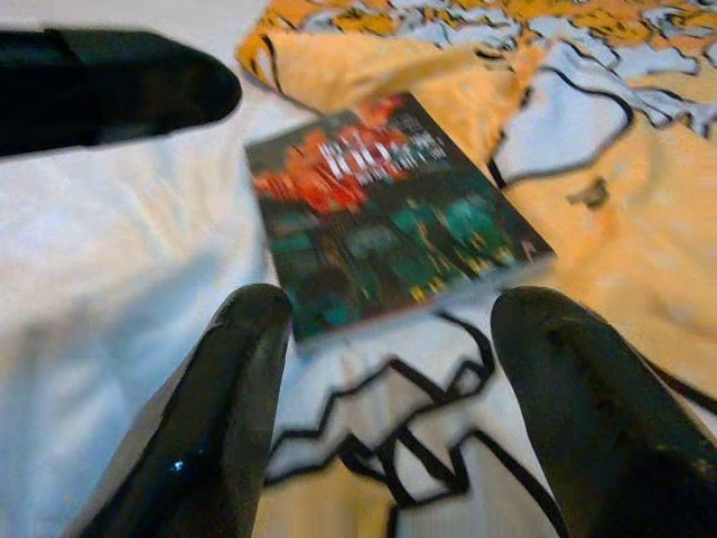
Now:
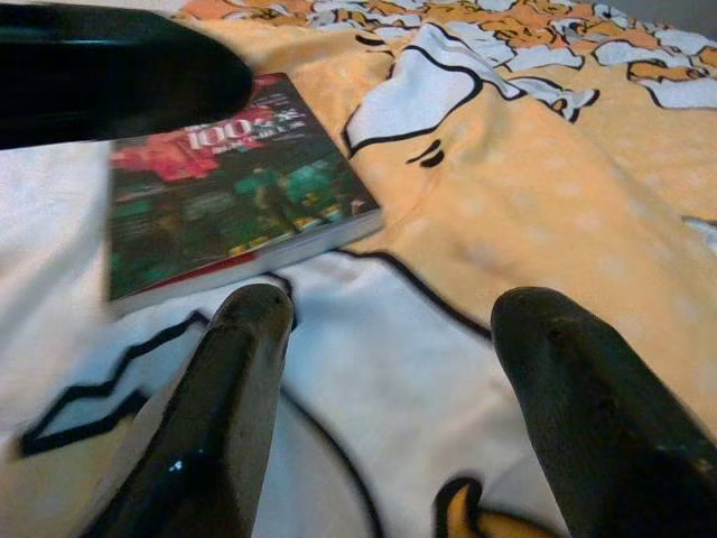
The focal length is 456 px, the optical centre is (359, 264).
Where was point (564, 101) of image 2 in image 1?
[689, 115]
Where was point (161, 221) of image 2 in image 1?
[328, 257]
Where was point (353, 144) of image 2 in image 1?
[505, 177]
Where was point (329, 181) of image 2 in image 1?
[491, 218]
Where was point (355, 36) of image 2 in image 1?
[475, 52]
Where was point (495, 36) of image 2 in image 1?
[591, 34]
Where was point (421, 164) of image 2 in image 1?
[586, 204]
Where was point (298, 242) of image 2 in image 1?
[480, 288]
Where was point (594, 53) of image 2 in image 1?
[706, 53]
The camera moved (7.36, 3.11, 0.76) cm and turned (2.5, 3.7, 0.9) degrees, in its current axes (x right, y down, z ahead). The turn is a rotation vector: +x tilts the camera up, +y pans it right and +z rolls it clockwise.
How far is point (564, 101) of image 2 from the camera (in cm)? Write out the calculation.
In image 1: (689, 115)
Lens distortion: small
Without the rotation = (689, 115) rotated by (-2.5, -3.7, -0.9) degrees = (640, 138)
Parallax in x = 640 − 564 = 76 px
Pixels from centre = 640 − 359 = 281 px
Depth = (focal length × move right − pixels from centre × move ahead) / parallax = (456 × 7.36 − 281 × 0.76) / 76 = (3356.16 − 213.56) / 76 = 3142.6 / 76 = 41.4 cm
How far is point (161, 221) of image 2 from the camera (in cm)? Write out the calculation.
In image 1: (328, 257)
Lens distortion: small
Without the rotation = (328, 257) rotated by (-2.5, -3.7, -0.9) degrees = (298, 278)
Parallax in x = 298 − 161 = 137 px
Pixels from centre = 298 − 359 = -61 px
Depth = (focal length × move right − pixels from centre × move ahead) / parallax = (456 × 7.36 − (-61) × 0.76) / 137 = (3356.16 − (-46.36)) / 137 = 3402.52 / 137 = 24.8 cm
